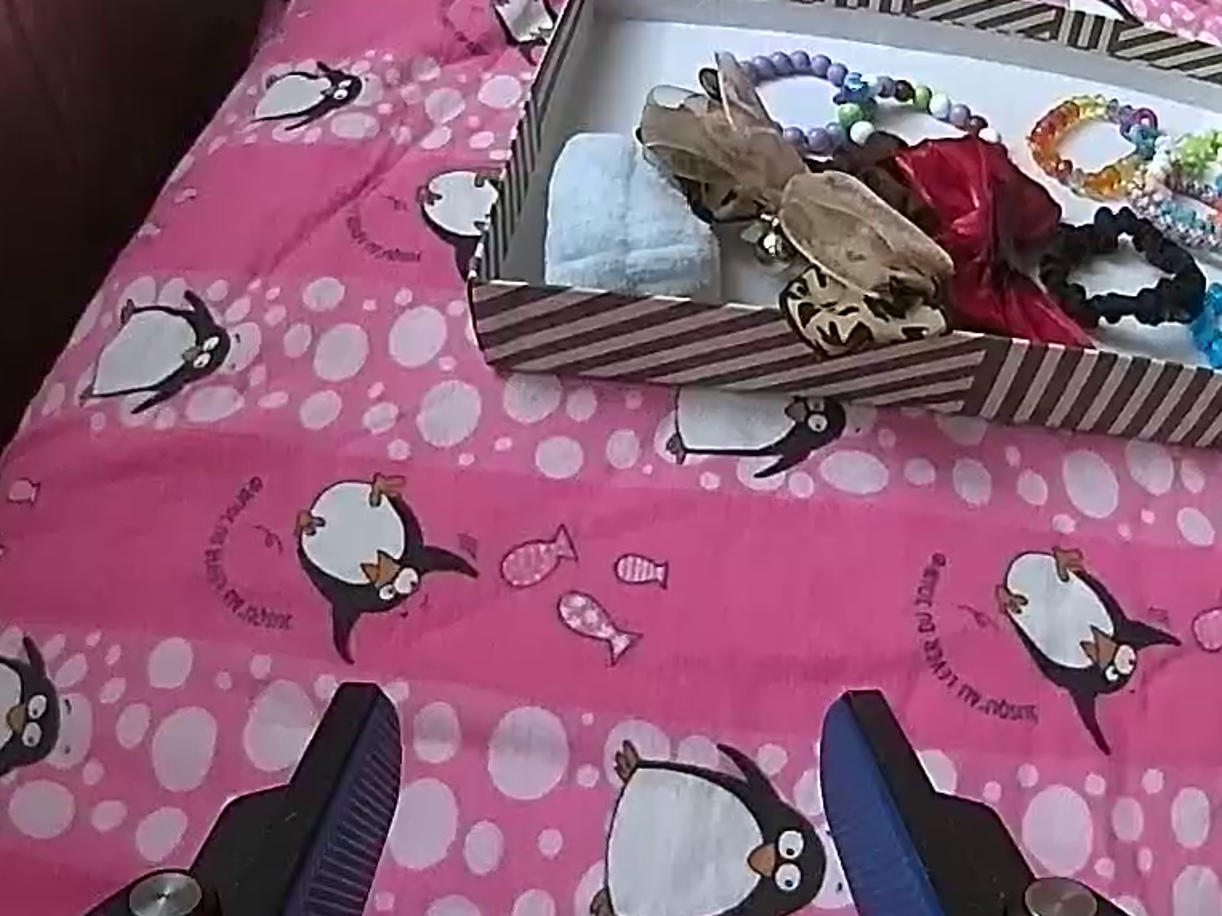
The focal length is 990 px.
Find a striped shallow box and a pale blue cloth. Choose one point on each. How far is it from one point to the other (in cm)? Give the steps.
Striped shallow box: pixel (743, 359), depth ≈ 27.4 cm
Pale blue cloth: pixel (627, 224), depth ≈ 26.9 cm
Offset across the image ≈ 4.9 cm
Depth offset = 27.4 - 26.9 = 0.5 cm
Total distance = √(offset across the image² + depth offset²) = √(4.9² + 0.5²) = 4.9 cm
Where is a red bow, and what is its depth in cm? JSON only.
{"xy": [971, 199], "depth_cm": 30.8}
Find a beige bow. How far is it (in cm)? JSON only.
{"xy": [777, 183], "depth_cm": 29.0}
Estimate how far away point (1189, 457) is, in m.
0.274
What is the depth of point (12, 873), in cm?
19.9
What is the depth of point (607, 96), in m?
0.380
